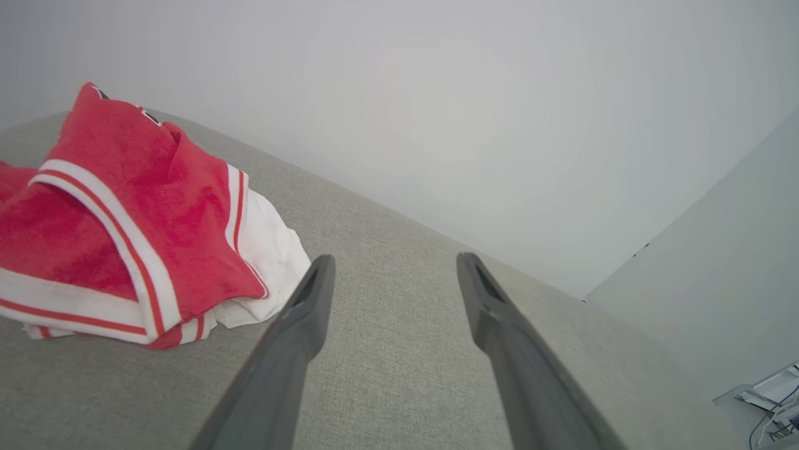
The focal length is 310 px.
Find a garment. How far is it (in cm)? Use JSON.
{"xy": [151, 252], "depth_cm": 17.2}
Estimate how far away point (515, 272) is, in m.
0.489
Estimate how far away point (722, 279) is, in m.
0.830
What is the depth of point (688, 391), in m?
0.450
